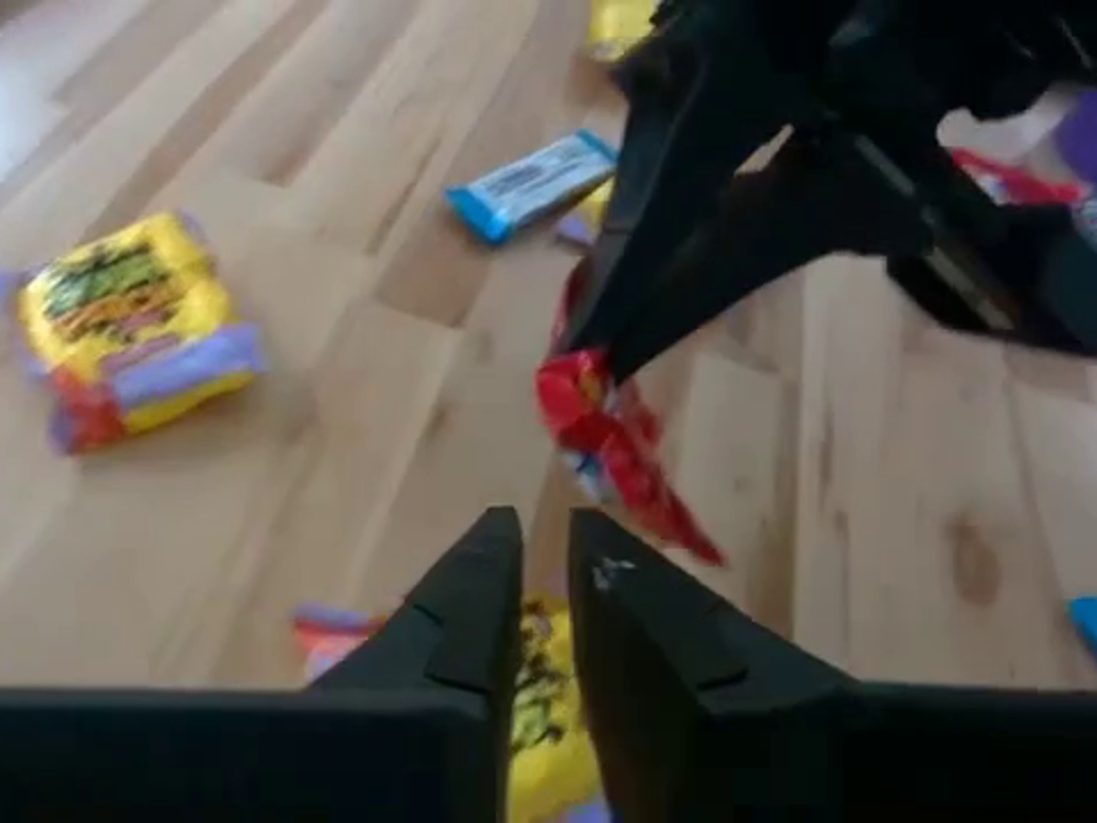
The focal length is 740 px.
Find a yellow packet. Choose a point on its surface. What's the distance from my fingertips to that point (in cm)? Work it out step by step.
Where the fingertips would meet: at (550, 547), depth ≈ 11.0 cm
Yellow packet: at (140, 344), depth ≈ 22.8 cm
Ahead = object depth − fingertip depth = 22.8 − 11.0 = 11.8 cm
Right of the fingertips ≈ -11.6 cm
Down from the fingertips ≈ -4.2 cm
Total distance = √(ahead² + right² + down²) = √(11.8² + (-11.6)² + (-4.2)²) = 17.1 cm
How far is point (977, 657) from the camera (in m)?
0.24
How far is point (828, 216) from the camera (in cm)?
16.1
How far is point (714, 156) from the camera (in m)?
0.16
